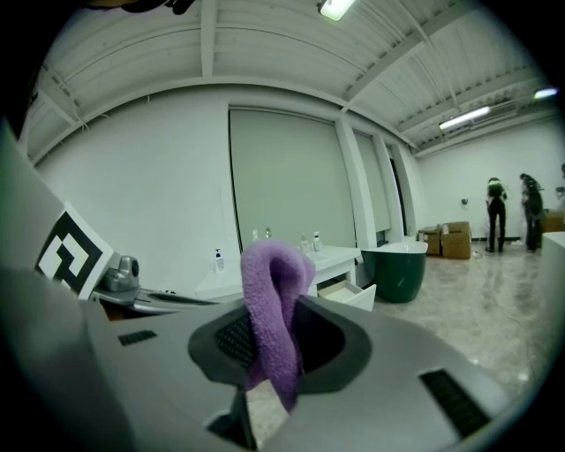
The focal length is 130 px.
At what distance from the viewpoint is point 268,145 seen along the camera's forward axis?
1.35m

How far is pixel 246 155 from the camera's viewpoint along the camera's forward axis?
4.145 ft

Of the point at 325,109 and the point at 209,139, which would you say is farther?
the point at 325,109

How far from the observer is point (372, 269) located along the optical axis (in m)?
1.28

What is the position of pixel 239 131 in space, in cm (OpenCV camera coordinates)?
(-49.6, -106.0, 124.4)

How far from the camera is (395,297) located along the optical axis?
43.35 inches

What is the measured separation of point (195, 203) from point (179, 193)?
0.17m

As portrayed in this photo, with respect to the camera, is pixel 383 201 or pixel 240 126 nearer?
pixel 240 126

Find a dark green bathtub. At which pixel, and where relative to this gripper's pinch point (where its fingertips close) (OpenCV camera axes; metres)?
[395,269], offset (1.085, 0.364, 0.946)

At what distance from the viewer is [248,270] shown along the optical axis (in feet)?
0.27

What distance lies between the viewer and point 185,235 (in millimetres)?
924

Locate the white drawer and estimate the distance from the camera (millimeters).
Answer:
(349,294), 794 millimeters

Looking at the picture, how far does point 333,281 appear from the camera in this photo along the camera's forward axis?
1014 millimetres

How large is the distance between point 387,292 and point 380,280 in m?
0.17

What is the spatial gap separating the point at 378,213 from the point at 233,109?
2562 mm

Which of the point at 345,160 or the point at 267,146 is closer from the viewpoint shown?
the point at 267,146

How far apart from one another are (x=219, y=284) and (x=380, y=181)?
2744mm

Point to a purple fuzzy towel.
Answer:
(272, 292)

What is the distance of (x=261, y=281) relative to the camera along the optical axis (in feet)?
0.27

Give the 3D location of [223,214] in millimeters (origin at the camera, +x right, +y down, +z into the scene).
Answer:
(-496, -106, 1028)
